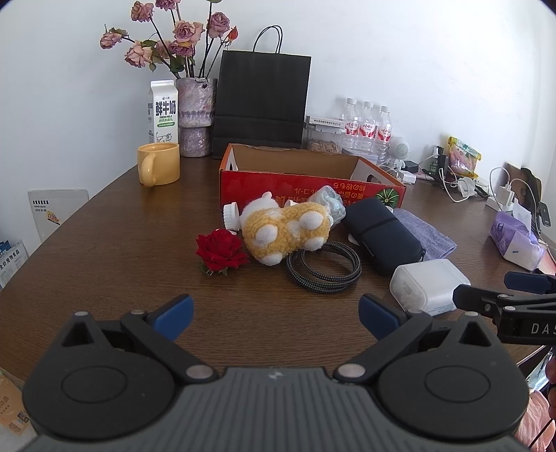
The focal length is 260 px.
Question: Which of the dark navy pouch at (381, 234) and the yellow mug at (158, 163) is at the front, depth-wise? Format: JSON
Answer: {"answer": "dark navy pouch"}

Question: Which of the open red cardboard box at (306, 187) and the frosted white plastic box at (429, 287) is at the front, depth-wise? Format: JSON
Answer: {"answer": "frosted white plastic box"}

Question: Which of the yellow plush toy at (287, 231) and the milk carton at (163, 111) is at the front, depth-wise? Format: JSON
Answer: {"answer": "yellow plush toy"}

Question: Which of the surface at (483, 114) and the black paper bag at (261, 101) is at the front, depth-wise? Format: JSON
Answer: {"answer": "black paper bag at (261, 101)"}

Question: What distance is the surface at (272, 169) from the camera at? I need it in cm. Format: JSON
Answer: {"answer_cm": 62}

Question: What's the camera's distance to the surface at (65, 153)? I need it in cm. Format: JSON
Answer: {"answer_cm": 75}

